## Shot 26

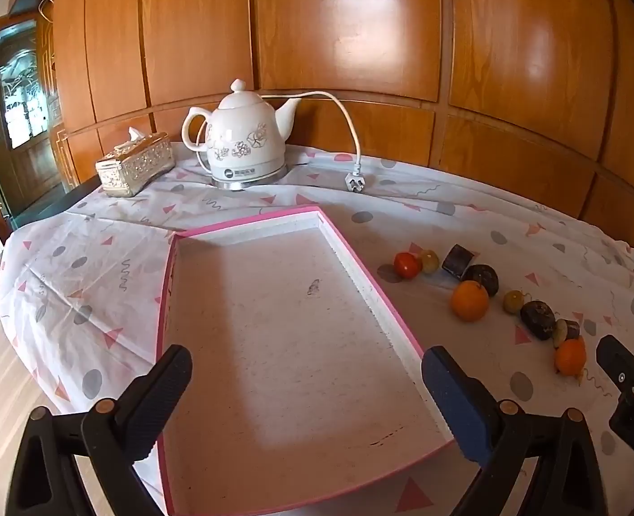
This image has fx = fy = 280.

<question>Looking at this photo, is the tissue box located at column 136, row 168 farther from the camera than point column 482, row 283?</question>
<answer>yes</answer>
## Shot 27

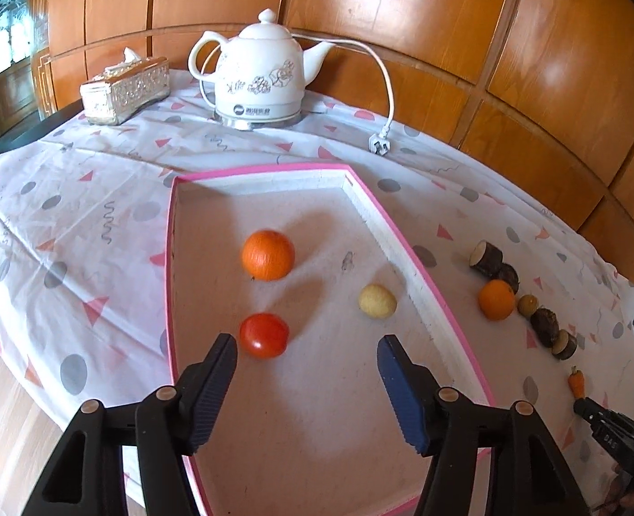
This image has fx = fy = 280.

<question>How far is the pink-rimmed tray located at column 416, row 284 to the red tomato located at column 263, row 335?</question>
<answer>Around 13 centimetres, point to point.</answer>
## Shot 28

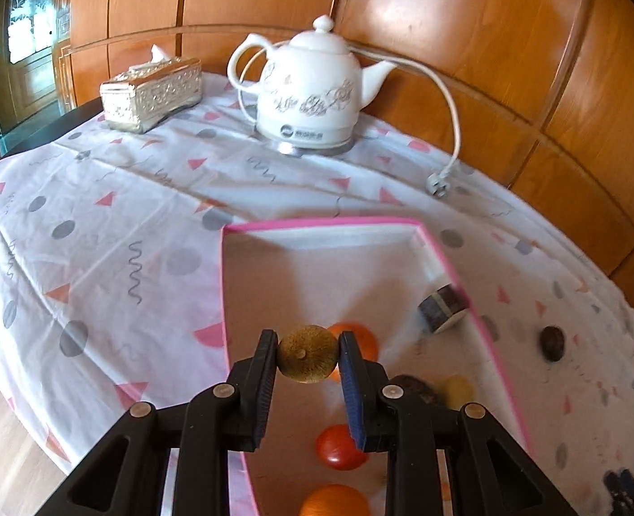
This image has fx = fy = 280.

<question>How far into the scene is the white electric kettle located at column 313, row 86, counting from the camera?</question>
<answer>The white electric kettle located at column 313, row 86 sits about 29 centimetres away.</answer>
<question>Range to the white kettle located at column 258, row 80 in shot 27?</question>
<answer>I'd say 32 centimetres.</answer>
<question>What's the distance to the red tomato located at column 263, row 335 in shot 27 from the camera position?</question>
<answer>The depth is 15 centimetres.</answer>
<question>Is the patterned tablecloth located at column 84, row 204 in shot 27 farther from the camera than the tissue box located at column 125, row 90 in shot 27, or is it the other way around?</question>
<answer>The tissue box is farther.</answer>
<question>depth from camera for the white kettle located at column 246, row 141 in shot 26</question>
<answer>42 centimetres or so.</answer>
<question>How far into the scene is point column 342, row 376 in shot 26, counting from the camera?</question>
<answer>Somewhere near 19 centimetres.</answer>
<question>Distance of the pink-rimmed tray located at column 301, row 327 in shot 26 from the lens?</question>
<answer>That's 23 centimetres.</answer>
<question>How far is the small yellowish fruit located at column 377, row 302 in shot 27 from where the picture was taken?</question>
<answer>19 centimetres.</answer>
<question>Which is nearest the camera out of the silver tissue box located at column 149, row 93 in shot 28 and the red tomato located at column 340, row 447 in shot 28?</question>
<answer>The red tomato is in front.</answer>
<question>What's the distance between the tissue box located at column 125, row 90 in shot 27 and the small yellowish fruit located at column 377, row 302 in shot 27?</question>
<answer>I'd say 53 centimetres.</answer>
